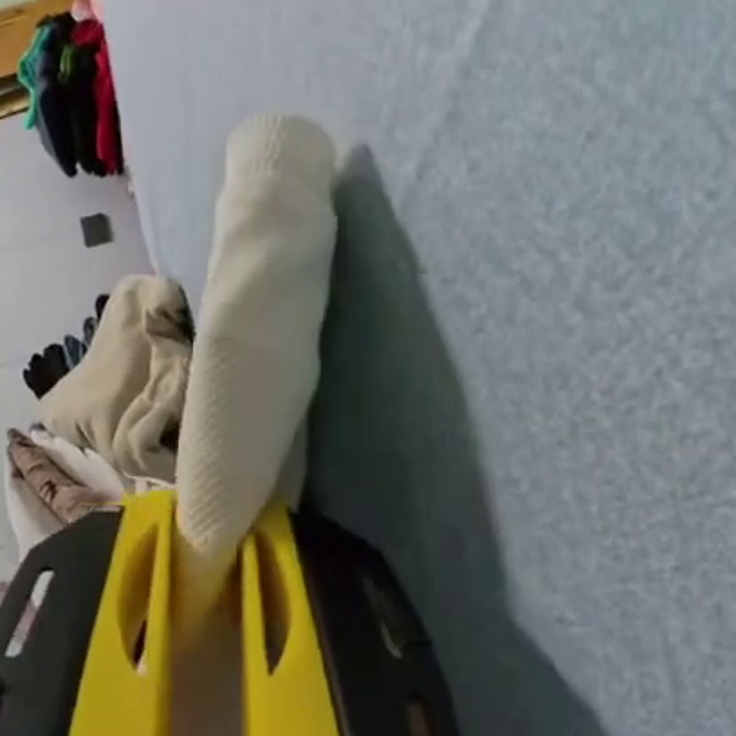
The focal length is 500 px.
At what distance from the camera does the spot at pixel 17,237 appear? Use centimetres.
It's about 149.5 centimetres away.
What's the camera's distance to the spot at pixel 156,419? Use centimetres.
Its depth is about 59.7 centimetres.
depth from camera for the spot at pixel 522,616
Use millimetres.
Its depth is about 137 millimetres.
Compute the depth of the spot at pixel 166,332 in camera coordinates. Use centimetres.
It's 66.1 centimetres away.
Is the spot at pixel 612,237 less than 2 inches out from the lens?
Nope.
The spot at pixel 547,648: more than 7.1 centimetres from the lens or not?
Yep.
